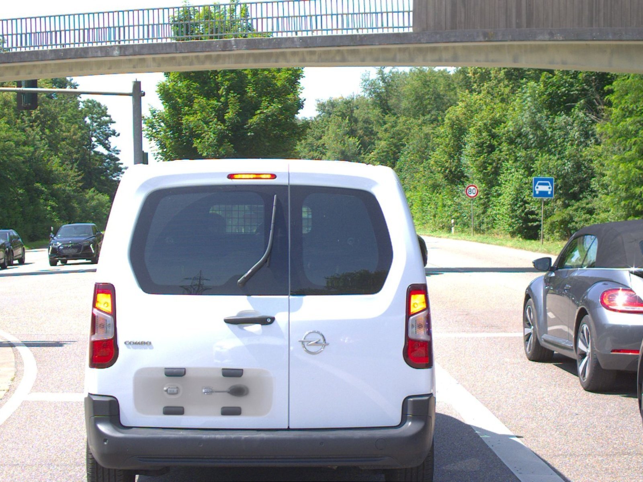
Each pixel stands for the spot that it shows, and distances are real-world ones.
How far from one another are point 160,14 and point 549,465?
31016mm

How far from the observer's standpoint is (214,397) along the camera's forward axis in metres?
6.59

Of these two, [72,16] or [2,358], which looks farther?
[72,16]

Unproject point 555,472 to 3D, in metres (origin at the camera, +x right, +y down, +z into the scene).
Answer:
(1.40, 1.39, 8.29)

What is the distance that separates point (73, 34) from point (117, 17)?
1.46 metres

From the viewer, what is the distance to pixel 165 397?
6609mm

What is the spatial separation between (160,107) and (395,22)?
11.8 m

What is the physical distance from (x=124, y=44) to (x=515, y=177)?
111 ft

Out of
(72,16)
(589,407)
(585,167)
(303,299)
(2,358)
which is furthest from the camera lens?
(585,167)

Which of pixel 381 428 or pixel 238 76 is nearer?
pixel 381 428

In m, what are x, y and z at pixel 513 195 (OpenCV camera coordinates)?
(9.67, -2.28, 69.50)

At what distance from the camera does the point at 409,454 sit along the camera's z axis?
256 inches

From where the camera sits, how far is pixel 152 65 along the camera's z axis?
39.1 meters

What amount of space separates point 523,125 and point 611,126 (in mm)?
10956

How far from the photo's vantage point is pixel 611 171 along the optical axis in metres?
53.7

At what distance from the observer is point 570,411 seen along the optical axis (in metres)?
10.9

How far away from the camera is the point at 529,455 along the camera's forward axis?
8.89 metres

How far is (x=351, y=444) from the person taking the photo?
6597mm

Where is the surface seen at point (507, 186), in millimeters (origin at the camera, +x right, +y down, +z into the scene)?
(9547, -2797, 70676)

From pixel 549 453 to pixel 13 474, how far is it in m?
3.45

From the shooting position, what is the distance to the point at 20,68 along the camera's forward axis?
40.2m

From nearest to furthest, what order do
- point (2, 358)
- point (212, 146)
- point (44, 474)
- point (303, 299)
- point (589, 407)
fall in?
point (303, 299), point (44, 474), point (589, 407), point (2, 358), point (212, 146)
